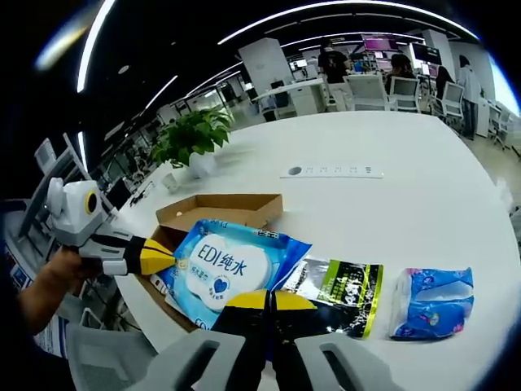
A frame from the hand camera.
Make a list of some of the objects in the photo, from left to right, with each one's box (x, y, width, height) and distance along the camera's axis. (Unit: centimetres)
1. brown cardboard box: [138, 194, 145, 138], 41.7 cm
2. green potted plant: [152, 109, 79, 69], 59.2 cm
3. white power strip: [280, 165, 103, 13], 40.8 cm
4. black and green packet: [282, 257, 101, 81], 21.9 cm
5. white office chair: [344, 74, 48, 37], 136.7 cm

